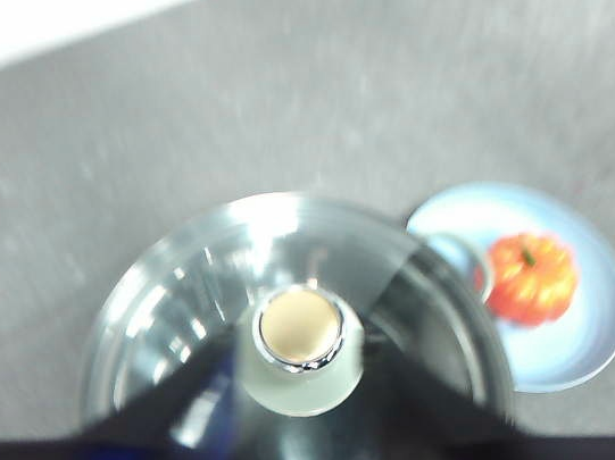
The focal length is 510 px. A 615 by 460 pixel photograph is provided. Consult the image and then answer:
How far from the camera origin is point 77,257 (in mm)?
484

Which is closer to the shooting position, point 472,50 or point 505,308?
point 505,308

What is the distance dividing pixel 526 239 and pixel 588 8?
1.520 ft

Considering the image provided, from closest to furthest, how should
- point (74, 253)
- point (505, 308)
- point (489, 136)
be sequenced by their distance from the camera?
point (505, 308) < point (74, 253) < point (489, 136)

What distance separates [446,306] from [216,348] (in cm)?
24.7

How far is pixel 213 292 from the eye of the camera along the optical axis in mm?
366

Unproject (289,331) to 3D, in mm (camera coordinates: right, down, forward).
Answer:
(-9, 48, 243)

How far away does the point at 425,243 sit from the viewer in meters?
0.338

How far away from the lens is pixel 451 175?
1.810 feet

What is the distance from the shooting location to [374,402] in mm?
115

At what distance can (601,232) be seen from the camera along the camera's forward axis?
1.683ft

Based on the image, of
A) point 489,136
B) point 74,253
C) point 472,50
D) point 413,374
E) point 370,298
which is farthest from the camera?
point 472,50

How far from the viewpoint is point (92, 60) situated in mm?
637

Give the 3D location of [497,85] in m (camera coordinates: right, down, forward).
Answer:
(0.228, -0.174, 0.629)

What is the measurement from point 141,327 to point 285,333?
12.5 centimetres

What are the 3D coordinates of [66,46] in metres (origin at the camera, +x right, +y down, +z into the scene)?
(-0.303, -0.232, 0.652)

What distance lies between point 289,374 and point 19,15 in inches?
23.09

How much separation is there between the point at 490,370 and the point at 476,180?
0.938 feet

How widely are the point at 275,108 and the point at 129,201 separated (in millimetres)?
199

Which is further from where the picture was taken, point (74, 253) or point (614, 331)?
point (74, 253)

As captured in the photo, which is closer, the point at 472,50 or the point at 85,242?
the point at 85,242

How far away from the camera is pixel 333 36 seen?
67.6 cm

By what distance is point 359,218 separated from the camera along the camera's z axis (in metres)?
0.350
